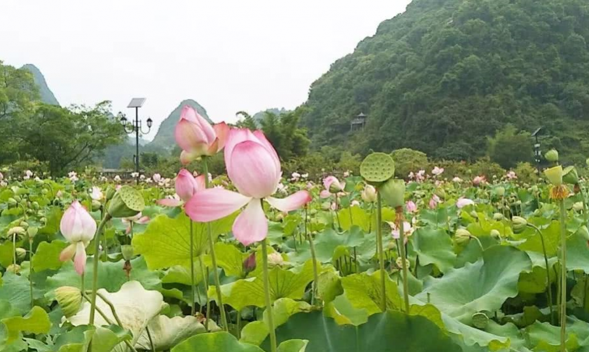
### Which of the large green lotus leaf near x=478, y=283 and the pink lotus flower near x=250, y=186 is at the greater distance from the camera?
The large green lotus leaf.

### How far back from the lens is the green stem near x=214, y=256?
2.15 metres.

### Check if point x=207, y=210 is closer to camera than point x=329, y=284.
Yes.

